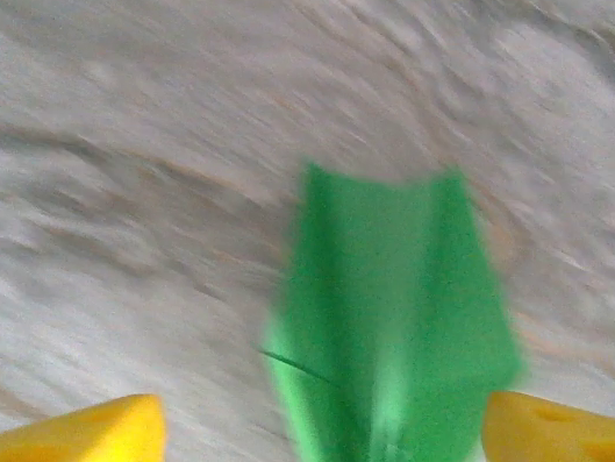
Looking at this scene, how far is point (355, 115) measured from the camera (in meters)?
0.236

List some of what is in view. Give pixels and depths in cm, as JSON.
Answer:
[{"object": "paper plane", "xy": [398, 341], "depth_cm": 21.0}]

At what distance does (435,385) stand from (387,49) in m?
0.172

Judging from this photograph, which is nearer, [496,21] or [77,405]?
[77,405]

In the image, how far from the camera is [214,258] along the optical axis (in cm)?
22.2

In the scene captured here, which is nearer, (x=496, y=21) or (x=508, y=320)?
(x=508, y=320)

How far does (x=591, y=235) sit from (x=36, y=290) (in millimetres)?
274

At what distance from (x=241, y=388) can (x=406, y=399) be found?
0.077 m

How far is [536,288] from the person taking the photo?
218mm

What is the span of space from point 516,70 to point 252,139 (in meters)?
0.143

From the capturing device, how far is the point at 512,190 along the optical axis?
22.8 centimetres

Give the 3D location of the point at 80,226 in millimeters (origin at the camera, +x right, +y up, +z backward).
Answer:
(-112, 2, -226)

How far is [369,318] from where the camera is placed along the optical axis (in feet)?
0.699

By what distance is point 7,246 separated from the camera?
224 mm

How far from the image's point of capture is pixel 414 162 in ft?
0.758

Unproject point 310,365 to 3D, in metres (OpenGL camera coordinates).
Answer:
(0.002, -0.063, -0.210)

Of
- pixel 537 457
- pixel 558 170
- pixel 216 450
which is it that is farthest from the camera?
pixel 558 170

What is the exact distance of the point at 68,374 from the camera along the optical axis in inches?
8.37
